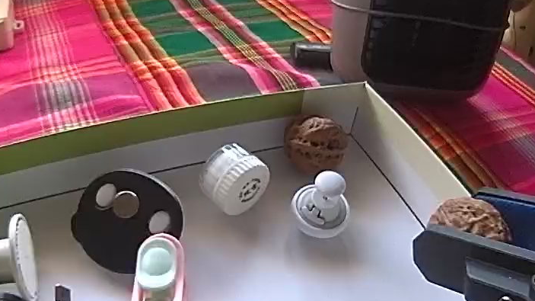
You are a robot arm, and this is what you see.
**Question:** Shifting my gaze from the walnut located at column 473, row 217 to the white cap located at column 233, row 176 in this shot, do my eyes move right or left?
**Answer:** Left.

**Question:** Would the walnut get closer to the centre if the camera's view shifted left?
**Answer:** No.

